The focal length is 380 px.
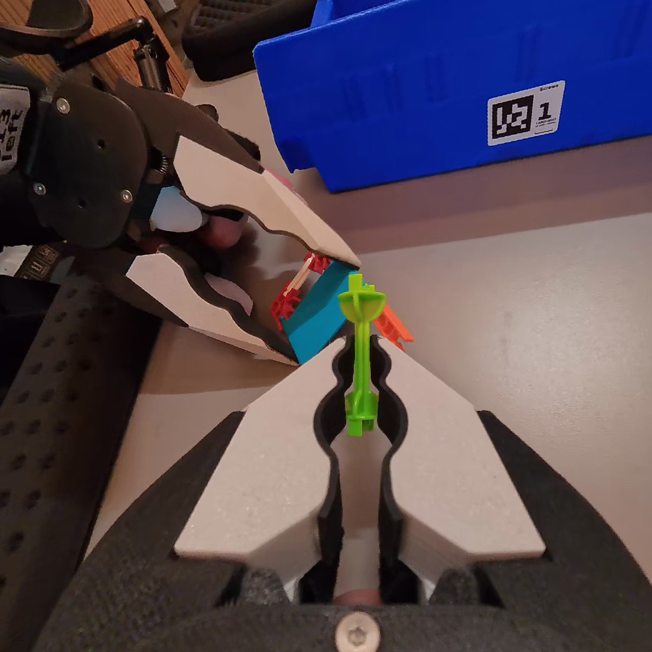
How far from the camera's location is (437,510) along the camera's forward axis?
0.065 metres

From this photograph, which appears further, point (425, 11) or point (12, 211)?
point (12, 211)

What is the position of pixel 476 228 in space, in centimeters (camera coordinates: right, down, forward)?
(9.6, -6.0, 23.9)

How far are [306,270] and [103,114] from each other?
0.116 meters

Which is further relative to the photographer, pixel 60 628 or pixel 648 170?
pixel 648 170

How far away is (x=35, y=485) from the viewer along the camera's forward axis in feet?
0.735

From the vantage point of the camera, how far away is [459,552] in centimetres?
5.7

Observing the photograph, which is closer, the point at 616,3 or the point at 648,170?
the point at 616,3

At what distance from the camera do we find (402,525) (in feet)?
0.213

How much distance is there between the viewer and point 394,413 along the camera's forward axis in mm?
98

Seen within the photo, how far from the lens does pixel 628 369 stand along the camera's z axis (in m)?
0.161

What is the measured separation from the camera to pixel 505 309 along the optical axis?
7.90 inches

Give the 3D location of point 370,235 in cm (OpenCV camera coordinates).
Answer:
(3.3, -5.9, 26.8)

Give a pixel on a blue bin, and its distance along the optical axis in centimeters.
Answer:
[522, 46], 20.1 centimeters

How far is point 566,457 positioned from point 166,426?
22.3cm

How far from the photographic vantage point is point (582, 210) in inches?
8.54

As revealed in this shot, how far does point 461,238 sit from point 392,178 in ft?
0.252

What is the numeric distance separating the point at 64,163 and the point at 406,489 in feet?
0.724
